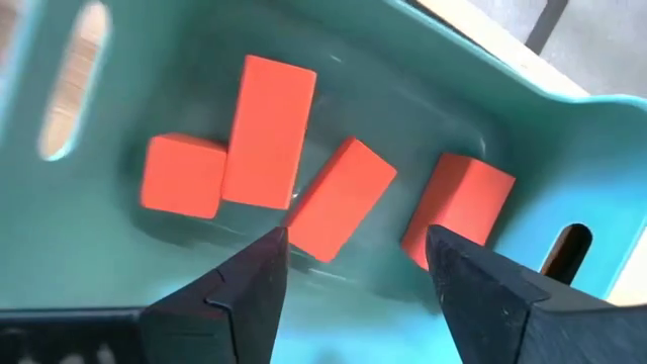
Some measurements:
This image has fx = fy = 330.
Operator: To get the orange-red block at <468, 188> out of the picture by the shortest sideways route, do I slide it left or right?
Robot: right
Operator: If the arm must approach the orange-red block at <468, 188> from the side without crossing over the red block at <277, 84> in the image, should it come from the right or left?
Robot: right
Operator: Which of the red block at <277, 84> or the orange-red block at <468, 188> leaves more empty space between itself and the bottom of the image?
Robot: the red block
